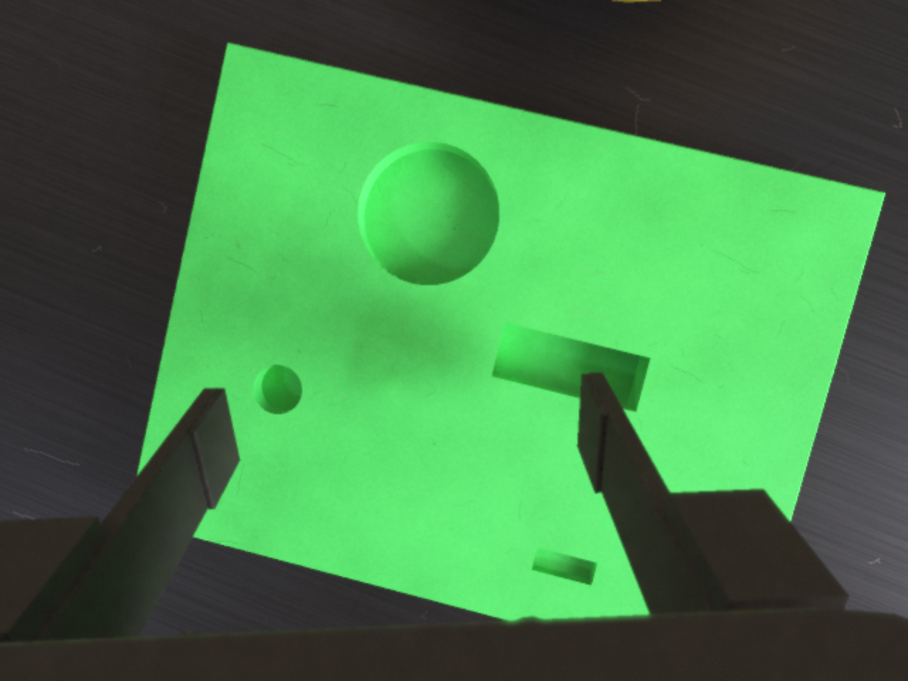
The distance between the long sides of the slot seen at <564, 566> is 6 mm.
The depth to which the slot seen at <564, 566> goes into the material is 4 mm.
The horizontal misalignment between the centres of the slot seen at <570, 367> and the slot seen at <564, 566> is 52 mm.
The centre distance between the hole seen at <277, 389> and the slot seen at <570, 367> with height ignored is 76 mm.
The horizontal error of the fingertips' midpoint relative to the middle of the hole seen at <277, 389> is 37 mm.
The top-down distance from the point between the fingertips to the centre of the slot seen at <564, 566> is 57 mm.
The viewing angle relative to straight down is 5°.
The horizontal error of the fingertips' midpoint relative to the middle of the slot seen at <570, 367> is 40 mm.
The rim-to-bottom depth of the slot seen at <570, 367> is 10 mm.
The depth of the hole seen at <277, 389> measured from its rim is 6 mm.
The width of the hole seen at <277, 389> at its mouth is 13 mm.
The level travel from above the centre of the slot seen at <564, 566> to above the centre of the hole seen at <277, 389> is 88 mm.
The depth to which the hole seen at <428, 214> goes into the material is 8 mm.
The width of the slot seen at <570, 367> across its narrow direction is 14 mm.
